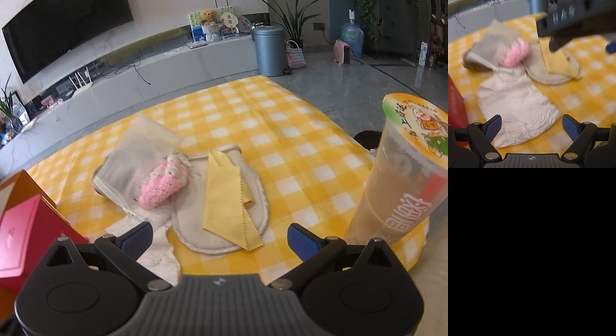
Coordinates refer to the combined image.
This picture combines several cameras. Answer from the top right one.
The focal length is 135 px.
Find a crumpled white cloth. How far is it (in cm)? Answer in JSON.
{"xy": [516, 107], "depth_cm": 23.0}
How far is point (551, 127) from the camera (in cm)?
21.0
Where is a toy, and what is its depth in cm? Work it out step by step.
Location: (516, 54)
Edge pixels: (504, 66), (527, 42)
Size in the image = √((527 - 504)² + (66 - 42)²) = 33 px
Real size ≈ 7.3 cm
Distance = focal length × real size / size in the image = 135 × 7.3 / 33 = 29.9 cm
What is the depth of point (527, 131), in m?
0.198
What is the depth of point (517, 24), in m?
0.521
